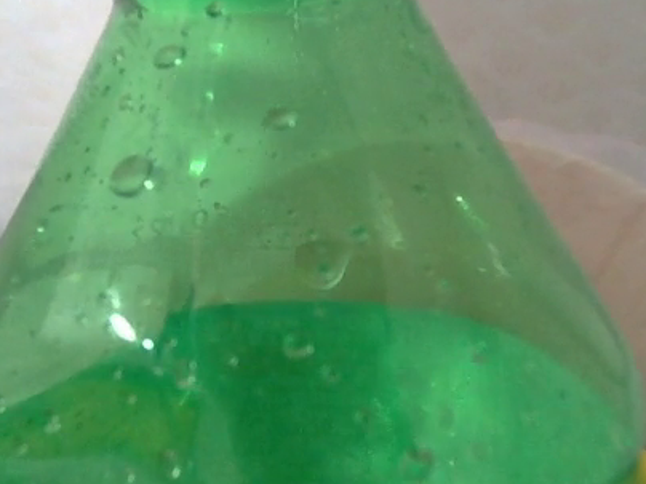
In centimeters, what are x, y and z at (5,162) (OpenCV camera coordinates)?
(-35.3, -8.9, 67.5)

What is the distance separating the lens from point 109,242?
0.201ft

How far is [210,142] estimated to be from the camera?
65mm

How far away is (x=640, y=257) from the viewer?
27.4cm

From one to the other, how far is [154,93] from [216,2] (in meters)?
0.013

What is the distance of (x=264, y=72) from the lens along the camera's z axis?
6.9 centimetres

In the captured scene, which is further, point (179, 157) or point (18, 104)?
point (18, 104)

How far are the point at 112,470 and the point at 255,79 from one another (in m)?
0.042

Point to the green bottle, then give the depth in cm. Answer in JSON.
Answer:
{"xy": [277, 288], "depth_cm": 5.9}

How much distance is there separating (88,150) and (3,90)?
588 millimetres

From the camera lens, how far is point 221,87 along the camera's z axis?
68mm

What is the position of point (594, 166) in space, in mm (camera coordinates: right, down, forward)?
(111, -31, 262)

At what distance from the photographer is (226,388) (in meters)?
0.056

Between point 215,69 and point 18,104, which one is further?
point 18,104

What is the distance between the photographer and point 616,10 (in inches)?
16.16

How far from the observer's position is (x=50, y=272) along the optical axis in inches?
2.45

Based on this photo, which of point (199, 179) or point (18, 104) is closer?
point (199, 179)

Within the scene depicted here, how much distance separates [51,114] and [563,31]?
457 mm
